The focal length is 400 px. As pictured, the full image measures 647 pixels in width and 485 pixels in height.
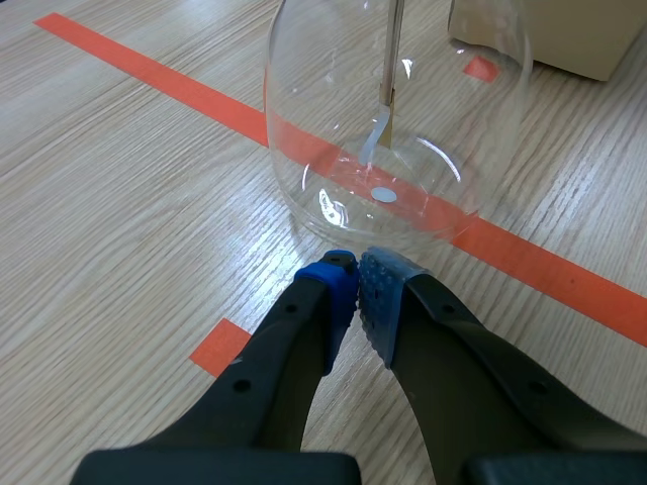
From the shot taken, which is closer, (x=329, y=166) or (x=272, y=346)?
(x=272, y=346)

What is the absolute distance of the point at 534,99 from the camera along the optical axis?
0.217m

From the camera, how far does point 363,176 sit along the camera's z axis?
19.3 cm

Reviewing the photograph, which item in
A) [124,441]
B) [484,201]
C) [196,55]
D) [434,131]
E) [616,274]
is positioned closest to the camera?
[124,441]

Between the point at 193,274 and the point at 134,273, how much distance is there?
27mm

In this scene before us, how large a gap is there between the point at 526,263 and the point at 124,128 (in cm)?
22.4

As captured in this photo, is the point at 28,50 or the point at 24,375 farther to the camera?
the point at 28,50

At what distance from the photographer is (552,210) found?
17.5cm

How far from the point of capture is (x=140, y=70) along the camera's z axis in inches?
10.38

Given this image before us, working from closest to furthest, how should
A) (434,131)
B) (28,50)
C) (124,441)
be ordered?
(124,441), (434,131), (28,50)

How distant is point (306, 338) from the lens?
8.7 centimetres

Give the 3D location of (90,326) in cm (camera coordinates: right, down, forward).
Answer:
(-9.6, 3.1, 16.0)

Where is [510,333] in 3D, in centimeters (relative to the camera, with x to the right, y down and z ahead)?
(6.7, 3.1, 14.5)

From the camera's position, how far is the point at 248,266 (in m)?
0.171

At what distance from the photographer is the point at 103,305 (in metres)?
0.165

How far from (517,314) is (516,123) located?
0.112m

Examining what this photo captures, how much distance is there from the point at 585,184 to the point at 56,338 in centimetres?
23.9

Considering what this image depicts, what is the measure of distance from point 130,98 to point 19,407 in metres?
0.184

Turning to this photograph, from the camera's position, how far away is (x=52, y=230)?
0.626 ft

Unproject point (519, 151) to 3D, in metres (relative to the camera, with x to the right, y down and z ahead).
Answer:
(0.096, -0.050, 0.196)

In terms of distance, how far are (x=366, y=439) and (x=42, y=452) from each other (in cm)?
11.1

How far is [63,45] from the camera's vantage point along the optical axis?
291 millimetres

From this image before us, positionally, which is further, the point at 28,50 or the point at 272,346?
the point at 28,50
